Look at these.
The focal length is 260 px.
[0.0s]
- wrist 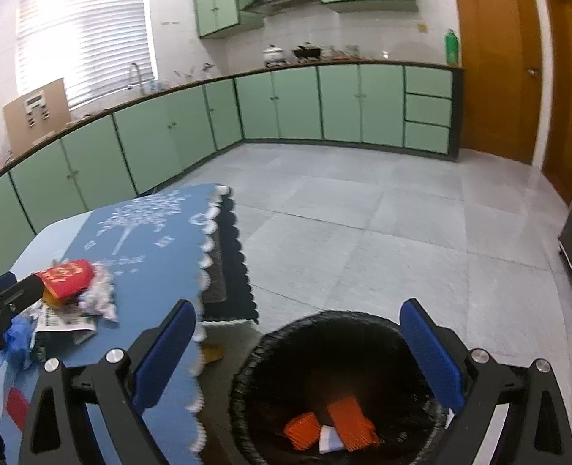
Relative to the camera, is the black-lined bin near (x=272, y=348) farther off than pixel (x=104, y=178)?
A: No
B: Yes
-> A
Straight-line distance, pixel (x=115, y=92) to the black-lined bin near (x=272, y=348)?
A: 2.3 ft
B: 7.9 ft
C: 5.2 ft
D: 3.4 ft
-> B
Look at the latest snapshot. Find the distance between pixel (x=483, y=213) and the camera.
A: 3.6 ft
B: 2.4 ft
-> A
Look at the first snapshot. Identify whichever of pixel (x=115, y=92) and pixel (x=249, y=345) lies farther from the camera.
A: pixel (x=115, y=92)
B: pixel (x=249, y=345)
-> A
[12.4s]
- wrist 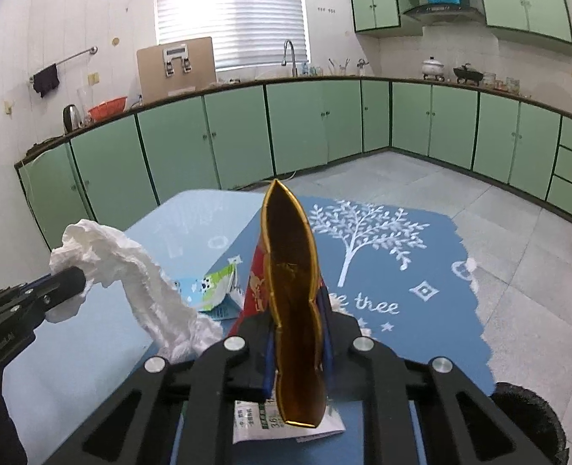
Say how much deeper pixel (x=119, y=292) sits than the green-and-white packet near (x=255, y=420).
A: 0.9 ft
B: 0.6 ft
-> B
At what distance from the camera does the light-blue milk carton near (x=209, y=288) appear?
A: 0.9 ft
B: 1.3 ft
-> A
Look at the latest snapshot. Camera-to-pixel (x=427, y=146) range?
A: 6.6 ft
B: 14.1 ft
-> A
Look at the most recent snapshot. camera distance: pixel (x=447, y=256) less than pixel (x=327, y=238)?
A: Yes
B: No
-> A
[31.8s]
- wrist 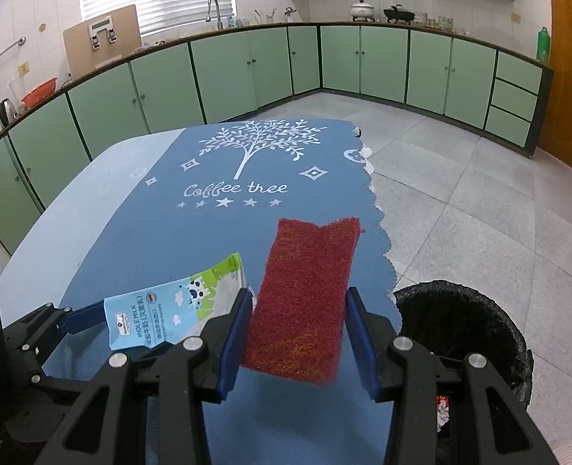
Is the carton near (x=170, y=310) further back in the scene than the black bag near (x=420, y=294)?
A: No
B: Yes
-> A
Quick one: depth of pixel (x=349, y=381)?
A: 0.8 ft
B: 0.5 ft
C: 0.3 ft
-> B
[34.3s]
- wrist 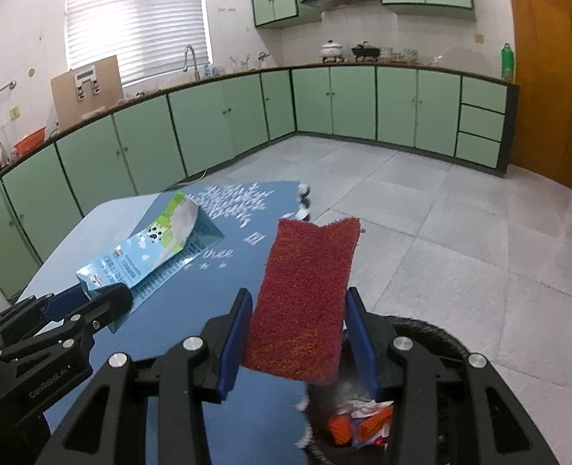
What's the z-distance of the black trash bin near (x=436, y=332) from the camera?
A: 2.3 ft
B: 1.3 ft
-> B
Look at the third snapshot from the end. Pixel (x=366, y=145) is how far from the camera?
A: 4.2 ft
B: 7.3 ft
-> B
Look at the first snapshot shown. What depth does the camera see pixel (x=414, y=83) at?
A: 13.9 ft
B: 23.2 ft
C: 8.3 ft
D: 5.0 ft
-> D
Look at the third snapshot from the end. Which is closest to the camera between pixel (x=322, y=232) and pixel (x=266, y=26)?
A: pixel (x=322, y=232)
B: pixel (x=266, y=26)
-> A
